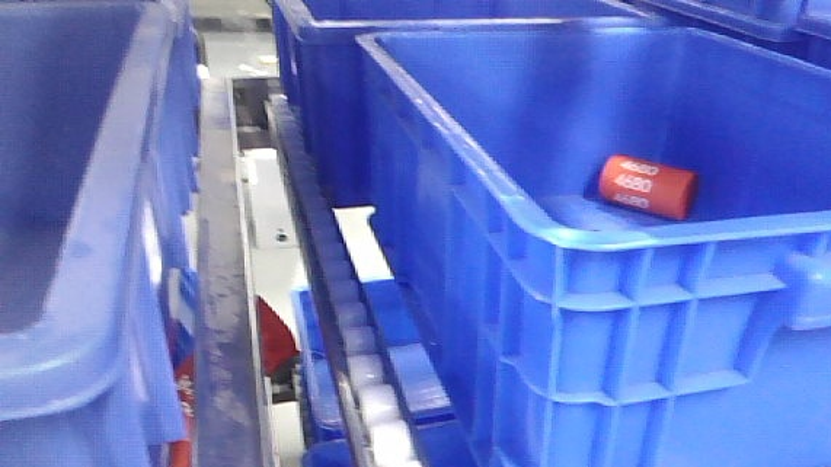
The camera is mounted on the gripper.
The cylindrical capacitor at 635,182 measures 1.7 inches across.
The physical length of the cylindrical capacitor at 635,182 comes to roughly 3.7 inches.
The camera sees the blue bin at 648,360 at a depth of 12.0 inches.
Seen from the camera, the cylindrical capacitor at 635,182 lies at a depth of 27.0 inches.
